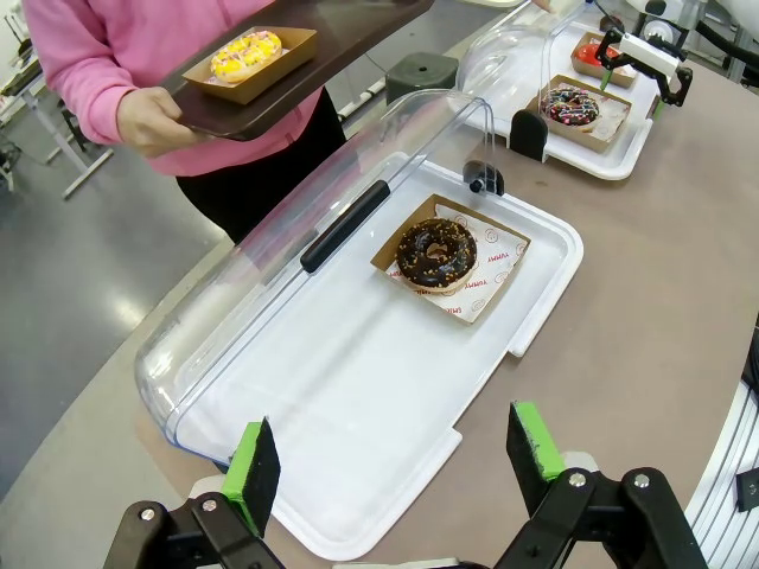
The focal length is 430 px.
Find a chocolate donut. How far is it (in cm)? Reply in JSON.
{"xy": [435, 255], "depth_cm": 49.1}
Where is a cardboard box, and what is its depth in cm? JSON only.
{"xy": [599, 139], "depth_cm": 53.3}
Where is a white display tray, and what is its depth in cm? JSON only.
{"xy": [362, 373], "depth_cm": 46.1}
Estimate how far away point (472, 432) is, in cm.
41.2
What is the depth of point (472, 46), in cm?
50.7
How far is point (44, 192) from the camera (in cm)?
251.7
